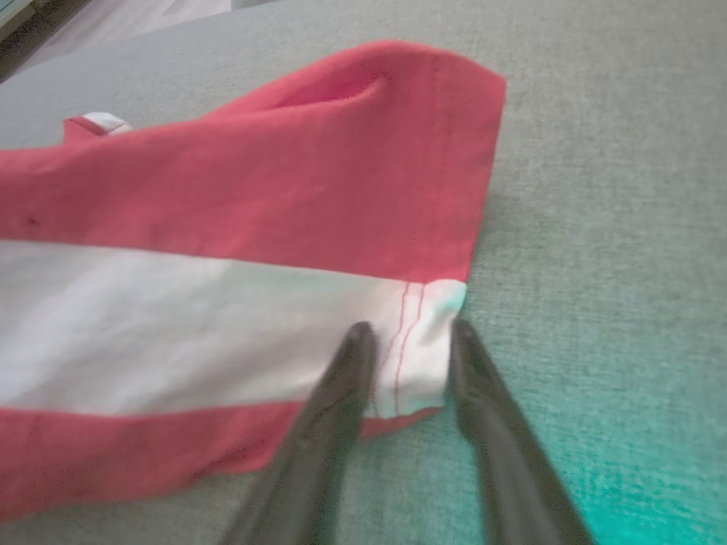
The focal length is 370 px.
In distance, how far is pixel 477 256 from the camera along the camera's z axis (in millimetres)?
111

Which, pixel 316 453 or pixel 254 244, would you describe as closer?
pixel 316 453

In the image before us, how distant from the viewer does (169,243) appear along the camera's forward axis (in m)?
0.111

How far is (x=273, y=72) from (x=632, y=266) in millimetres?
199

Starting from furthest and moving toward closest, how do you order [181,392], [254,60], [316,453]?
[254,60]
[181,392]
[316,453]

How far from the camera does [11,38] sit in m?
2.142

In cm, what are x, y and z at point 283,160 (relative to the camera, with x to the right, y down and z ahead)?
(-2.1, -2.9, 10.4)

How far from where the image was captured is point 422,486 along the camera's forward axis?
0.285 feet

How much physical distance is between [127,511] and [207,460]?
0.120 feet

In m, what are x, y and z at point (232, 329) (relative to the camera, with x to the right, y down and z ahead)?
(-0.034, 0.015, 0.102)

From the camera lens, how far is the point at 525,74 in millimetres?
148

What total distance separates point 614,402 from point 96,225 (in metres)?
0.140

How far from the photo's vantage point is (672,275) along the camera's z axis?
3.56 inches

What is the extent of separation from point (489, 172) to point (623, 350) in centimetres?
5.9

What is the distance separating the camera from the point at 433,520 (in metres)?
0.083

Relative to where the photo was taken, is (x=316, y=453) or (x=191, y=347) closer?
(x=316, y=453)

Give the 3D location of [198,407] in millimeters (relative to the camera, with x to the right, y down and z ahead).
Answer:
(-43, 36, 100)

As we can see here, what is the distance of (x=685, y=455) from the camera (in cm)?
7.1

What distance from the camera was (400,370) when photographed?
0.295ft

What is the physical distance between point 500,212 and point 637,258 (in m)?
0.041

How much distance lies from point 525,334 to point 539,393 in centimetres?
1.6

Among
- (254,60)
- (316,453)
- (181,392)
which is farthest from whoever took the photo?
(254,60)
